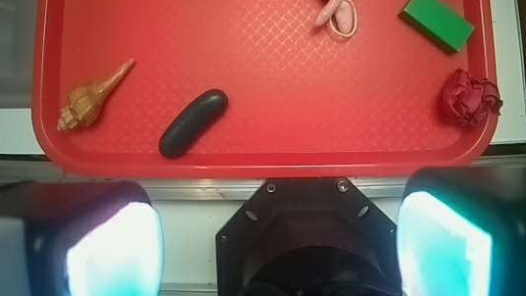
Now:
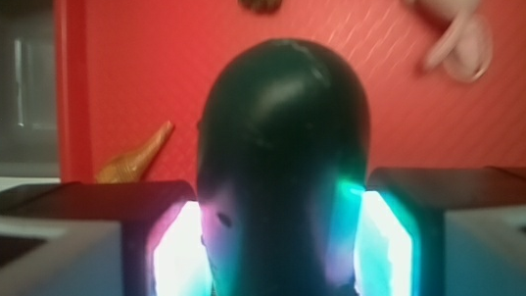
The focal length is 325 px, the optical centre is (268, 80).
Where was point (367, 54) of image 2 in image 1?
[280, 18]
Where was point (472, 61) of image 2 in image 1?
[347, 25]
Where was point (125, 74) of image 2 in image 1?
[97, 22]
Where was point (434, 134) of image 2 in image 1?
[321, 73]
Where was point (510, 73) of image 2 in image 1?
[371, 36]
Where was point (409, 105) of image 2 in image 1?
[306, 53]
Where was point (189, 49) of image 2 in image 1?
[152, 6]
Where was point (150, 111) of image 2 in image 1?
[116, 51]
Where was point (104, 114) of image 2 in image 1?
[75, 52]
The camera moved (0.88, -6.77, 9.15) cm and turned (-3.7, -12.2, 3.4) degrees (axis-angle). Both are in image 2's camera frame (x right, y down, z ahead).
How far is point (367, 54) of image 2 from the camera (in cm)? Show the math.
In image 1: (280, 18)
Lens distortion: small
Corrected for the turn = (280, 18) rotated by (3.7, 12.2, -3.4) degrees = (347, -9)
Shift in y = -9 - 54 = -63 px
Pixels from centre = -9 - 80 = -89 px
Depth = (focal length · move down - pixels from centre · move ahead) / shift = (325 · (-6.77) - (-89) · 9.15) / (-63) = (-2200.25 - (-814.35)) / (-63) = -1385.9 / (-63) = 22.0 cm
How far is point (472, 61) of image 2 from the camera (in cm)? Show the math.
In image 1: (347, 25)
Lens distortion: too large to triangulate
Depth ≈ 19.9 cm
